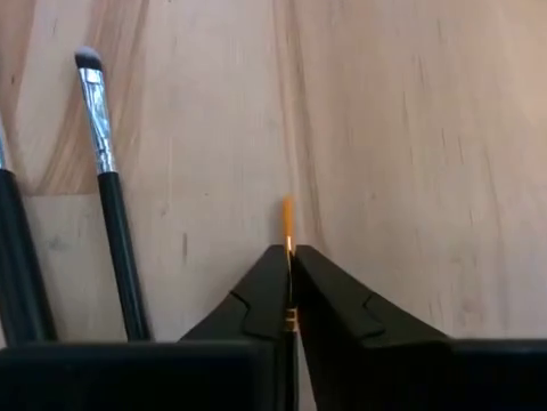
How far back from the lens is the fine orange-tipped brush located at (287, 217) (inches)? About 4.8 inches.
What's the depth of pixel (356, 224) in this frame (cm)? Estimated at 12.3 centimetres.
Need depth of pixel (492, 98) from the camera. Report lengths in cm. Approximately 13.5 centimetres.
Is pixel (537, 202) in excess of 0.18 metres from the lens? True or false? false
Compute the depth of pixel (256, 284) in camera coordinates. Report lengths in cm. Maybe 8.0 centimetres.
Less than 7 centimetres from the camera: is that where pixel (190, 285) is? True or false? false
